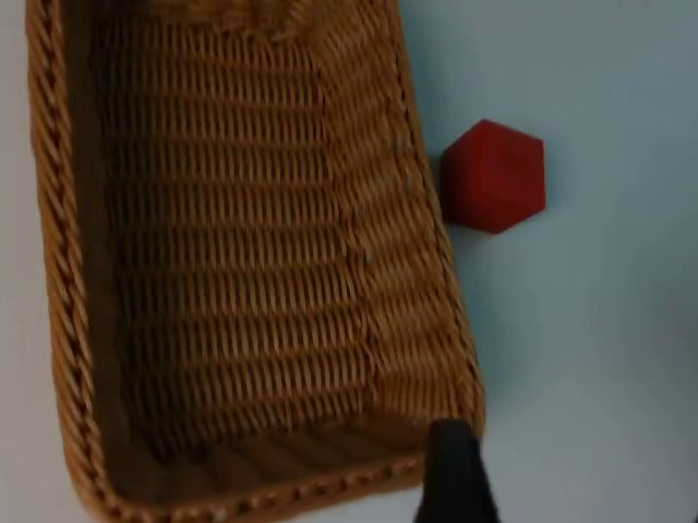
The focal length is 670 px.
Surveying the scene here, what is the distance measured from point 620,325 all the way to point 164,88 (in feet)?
1.13

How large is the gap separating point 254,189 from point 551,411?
235 millimetres

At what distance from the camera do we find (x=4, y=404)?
31.2 cm

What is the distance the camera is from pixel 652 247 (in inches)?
20.42

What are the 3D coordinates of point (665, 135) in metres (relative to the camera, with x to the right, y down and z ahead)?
(0.262, -0.116, 0.565)

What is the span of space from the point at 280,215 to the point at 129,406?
0.14m

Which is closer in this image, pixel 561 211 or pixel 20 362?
pixel 20 362

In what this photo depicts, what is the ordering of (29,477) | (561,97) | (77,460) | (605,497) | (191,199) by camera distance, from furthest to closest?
(561,97) → (605,497) → (191,199) → (29,477) → (77,460)

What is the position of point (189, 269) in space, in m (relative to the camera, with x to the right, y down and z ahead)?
(-0.087, -0.002, 0.356)

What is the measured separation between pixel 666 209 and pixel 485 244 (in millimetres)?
183

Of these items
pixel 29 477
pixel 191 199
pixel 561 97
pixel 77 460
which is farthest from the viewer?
pixel 561 97

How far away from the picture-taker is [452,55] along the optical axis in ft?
1.62

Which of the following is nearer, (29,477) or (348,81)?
(29,477)

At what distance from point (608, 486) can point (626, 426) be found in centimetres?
4.5

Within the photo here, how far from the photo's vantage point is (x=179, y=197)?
365mm

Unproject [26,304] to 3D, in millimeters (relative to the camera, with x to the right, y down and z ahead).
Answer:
(-158, 15, 328)

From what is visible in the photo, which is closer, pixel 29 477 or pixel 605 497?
pixel 29 477

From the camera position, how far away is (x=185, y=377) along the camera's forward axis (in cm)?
34.1

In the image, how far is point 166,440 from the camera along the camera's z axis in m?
0.33

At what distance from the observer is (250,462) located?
313mm

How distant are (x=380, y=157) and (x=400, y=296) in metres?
0.08

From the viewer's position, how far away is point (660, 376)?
481 millimetres

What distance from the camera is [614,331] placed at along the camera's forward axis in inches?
18.76
